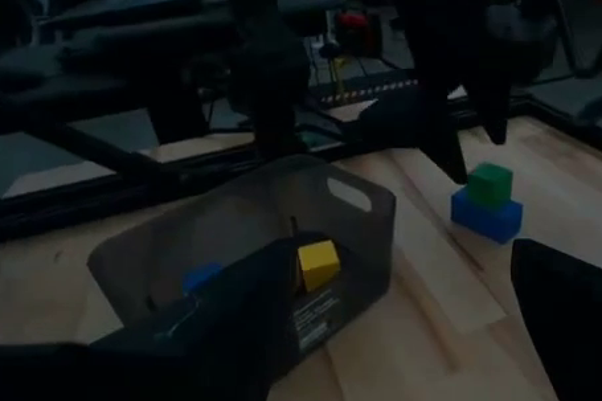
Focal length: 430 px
what move, relative to the hand itself, reaches the yellow block at (316, 254)
[cm] Tell me briefly.

About 5.0 cm left, 11.9 cm down and 20.3 cm forward.

Which way, and how far, should the hand shift sideways to be centered on the green cube at (490, 178) in cm? Answer in a sentence.

My estimate is 9.8 cm right.

Along the approach axis only, how far from the fingertips to the green cube at (490, 178) in cm? Tell me briefly.

25.9 cm or so.

